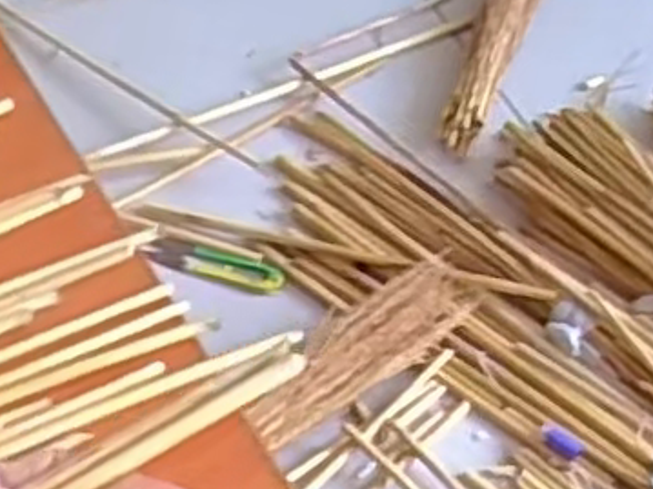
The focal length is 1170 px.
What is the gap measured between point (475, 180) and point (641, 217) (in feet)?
0.483

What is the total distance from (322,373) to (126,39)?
0.449 metres

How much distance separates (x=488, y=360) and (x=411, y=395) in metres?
0.066

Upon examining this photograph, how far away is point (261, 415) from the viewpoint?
2.721ft

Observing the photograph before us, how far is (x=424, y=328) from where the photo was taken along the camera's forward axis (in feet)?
2.907

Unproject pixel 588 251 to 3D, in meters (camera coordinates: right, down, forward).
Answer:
(0.217, 0.006, 0.969)

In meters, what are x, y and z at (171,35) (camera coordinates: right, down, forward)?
(-0.149, -0.202, 1.140)

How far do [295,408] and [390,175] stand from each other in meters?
0.258

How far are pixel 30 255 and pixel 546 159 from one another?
527mm

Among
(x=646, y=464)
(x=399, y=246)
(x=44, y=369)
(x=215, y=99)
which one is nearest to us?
(x=44, y=369)

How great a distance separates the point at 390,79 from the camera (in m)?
1.111

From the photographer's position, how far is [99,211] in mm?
693

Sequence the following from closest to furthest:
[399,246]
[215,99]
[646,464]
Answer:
[646,464] < [399,246] < [215,99]

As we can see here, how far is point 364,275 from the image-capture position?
0.943 meters

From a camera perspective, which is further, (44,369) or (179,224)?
(179,224)

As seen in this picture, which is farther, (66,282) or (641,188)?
(641,188)

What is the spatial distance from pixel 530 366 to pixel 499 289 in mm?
66

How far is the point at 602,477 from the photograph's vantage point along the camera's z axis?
0.842 meters

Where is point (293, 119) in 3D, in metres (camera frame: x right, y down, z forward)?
(-0.029, -0.113, 1.060)

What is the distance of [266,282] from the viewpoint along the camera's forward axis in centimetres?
94.2

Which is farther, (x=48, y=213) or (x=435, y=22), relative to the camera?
(x=435, y=22)

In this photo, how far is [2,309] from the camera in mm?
629

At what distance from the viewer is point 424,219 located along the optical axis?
0.969 meters
